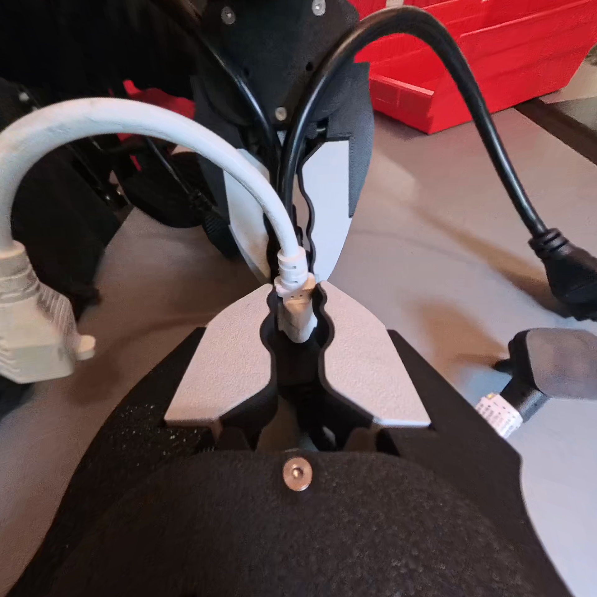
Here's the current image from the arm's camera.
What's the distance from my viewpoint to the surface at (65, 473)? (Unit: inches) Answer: 6.0 inches
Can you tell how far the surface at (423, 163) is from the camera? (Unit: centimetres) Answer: 32.2 centimetres
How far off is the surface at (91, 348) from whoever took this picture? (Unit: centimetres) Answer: 13.1 centimetres
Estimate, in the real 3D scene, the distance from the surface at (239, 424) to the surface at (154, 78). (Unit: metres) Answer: 0.326 metres
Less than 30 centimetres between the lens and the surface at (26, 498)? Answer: yes
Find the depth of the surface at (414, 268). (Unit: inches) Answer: 8.7 inches
